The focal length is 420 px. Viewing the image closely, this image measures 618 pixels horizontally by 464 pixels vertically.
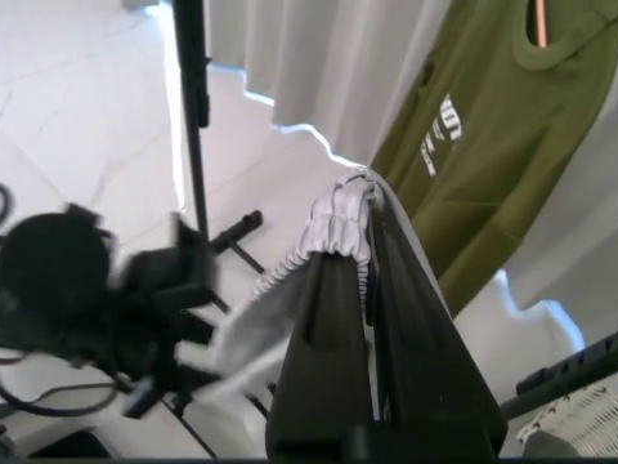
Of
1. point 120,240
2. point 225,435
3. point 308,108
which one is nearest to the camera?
point 225,435

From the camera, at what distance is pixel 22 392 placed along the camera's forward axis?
2.894ft

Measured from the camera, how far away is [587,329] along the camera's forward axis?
3.720 feet

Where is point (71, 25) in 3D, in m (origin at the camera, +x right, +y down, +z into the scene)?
(-0.926, -0.807, 1.641)

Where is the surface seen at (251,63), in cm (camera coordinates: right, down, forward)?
(-20.5, -60.8, 151.0)

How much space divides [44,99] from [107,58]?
0.296 metres

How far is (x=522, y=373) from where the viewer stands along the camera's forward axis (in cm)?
108.1

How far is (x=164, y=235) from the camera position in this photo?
1180mm

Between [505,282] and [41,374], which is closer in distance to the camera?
[41,374]

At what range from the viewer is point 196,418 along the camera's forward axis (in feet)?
2.980

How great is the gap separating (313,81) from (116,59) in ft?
2.538

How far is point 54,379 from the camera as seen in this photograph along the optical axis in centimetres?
90.2

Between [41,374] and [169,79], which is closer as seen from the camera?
[41,374]

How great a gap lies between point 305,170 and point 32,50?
1.087 meters

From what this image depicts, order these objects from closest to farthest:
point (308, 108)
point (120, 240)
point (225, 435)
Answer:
point (225, 435) → point (120, 240) → point (308, 108)

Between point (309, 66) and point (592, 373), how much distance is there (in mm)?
1148

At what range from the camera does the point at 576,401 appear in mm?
654

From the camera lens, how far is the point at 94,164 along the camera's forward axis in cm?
127.2

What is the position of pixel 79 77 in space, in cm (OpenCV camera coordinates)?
(-80.3, -53.9, 147.4)

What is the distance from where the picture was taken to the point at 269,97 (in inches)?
60.47

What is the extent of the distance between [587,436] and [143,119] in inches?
57.11

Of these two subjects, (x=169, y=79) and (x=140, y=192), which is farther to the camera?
(x=169, y=79)

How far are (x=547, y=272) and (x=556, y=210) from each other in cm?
18.6
